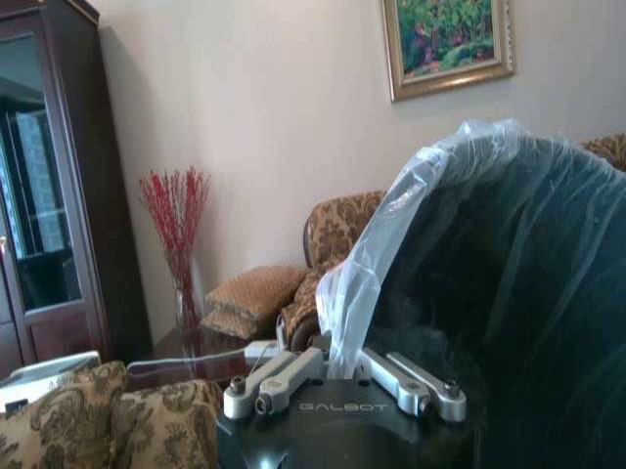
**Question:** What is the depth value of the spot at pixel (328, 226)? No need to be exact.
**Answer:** 1.8 m.

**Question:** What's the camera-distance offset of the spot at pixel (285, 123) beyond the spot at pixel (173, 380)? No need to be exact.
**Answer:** Looks like 0.7 m.

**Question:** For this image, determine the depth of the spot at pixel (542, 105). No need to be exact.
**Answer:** Somewhere near 2.1 m.

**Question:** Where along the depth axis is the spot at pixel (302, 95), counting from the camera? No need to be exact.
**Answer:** 2.0 m from the camera.

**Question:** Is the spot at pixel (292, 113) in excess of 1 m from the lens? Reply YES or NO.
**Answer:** YES

